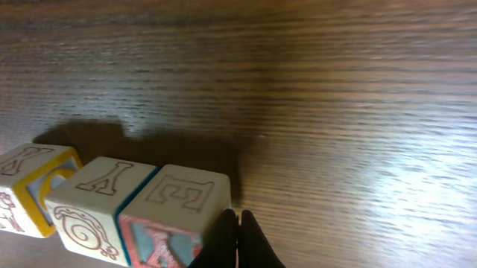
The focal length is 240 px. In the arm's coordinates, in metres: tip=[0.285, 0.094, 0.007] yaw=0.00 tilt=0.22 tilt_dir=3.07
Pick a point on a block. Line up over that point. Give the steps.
Block: pixel (166, 218)
Spot straight below the gripper: (245, 192)
Gap right in the picture ≈ -0.021 m
Gap up in the picture ≈ 0.011 m (measured parallel to the ground, though from here the point appears below the landing spot)
Picture right, in the arm's axes = (cos(yaw), sin(yaw)) = (cos(0.00), sin(0.00)) = (1.000, 0.000)
Picture up, in the arm's axes = (-sin(yaw), cos(yaw)) = (0.000, 1.000)
Move = gap right * picture right + gap up * picture up = -0.021 * (1.000, 0.000) + 0.011 * (0.000, 1.000) = (-0.021, 0.011) m
Goal = tip + move = (0.285, 0.094) + (-0.021, 0.011) = (0.264, 0.105) m
Distance to move = sqrt((-0.021)^2 + 0.011^2) = 0.024 m
Lined up already (within 0.02 m)? 0.024 >= 0.02, so no
